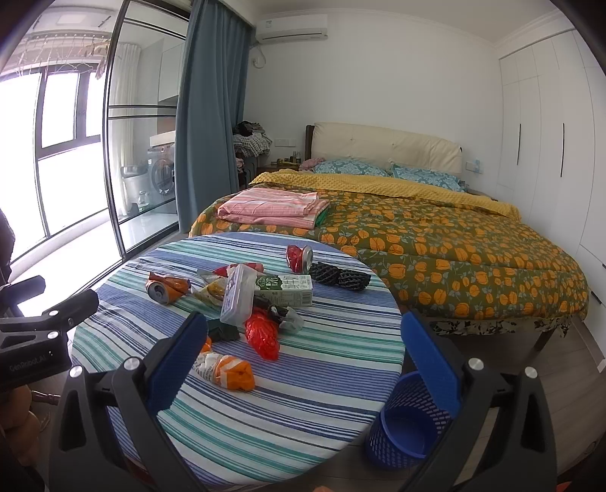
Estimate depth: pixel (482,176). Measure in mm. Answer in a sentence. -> In this image, the depth of pixel (482,176) is roughly 2048 mm.
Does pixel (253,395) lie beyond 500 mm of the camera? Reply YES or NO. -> NO.
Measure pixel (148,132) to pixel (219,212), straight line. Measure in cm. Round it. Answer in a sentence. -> The actual distance between pixel (148,132) and pixel (219,212) is close to 213 cm.
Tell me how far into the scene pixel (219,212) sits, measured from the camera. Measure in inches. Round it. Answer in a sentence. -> Relative to the camera, pixel (219,212) sits at a depth of 31 in.
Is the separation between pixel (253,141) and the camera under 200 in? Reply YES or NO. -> YES.
